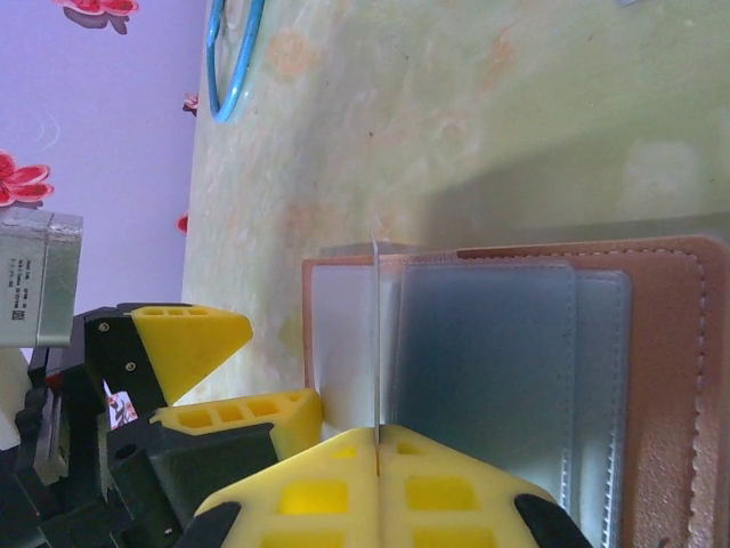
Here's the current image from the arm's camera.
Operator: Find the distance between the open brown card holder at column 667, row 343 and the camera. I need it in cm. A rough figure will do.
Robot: 7 cm
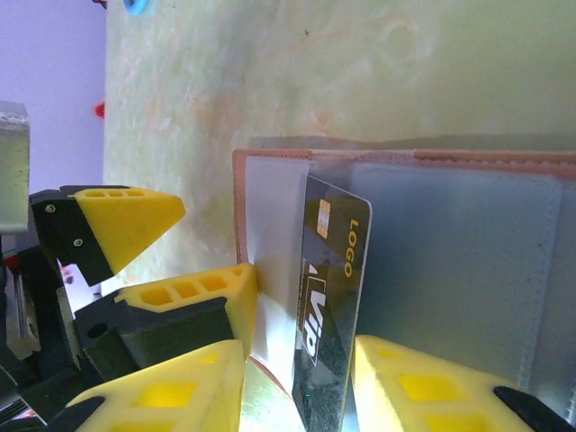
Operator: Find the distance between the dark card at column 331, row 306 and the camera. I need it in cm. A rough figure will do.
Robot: 11 cm
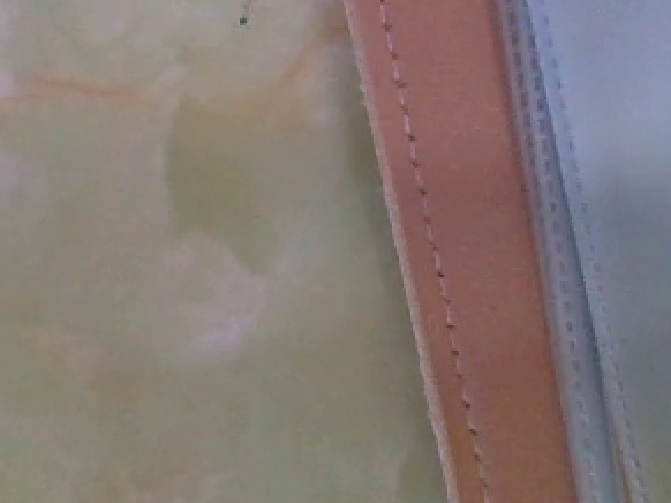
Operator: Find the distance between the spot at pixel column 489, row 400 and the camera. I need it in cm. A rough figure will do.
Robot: 11 cm
